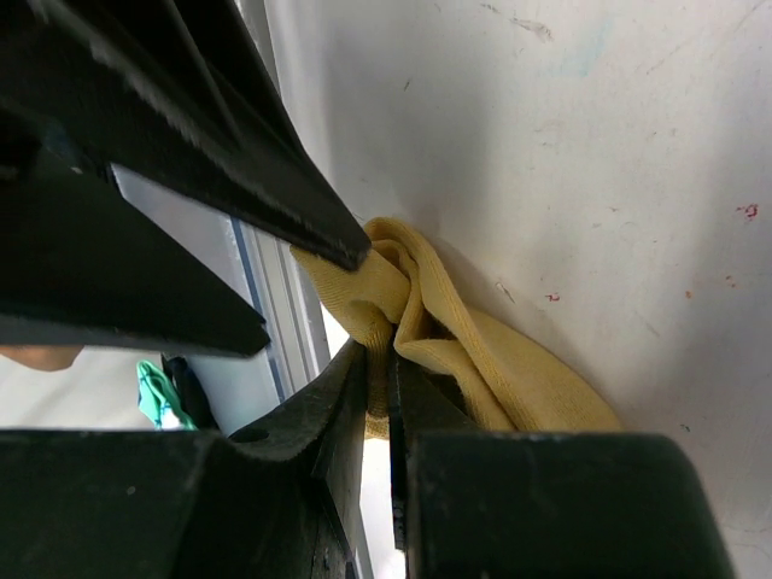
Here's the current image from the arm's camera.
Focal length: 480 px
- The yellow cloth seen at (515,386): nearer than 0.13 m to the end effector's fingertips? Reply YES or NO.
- YES
